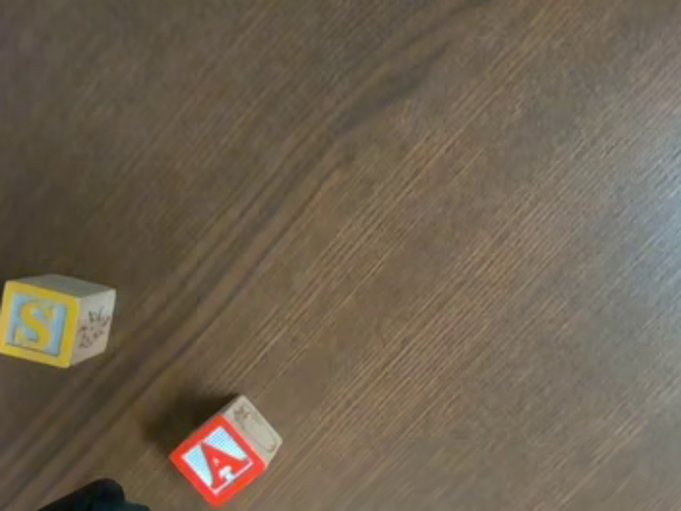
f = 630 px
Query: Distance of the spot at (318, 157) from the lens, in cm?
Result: ~28.6 centimeters
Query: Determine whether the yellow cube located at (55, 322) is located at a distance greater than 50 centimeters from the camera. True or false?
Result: False
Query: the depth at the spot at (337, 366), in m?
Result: ~0.291 meters
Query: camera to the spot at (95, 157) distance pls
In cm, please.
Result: ~29.9 centimeters
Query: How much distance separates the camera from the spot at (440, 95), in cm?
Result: ~27.7 centimeters
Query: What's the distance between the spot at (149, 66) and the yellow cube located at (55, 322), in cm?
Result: ~11.6 centimeters
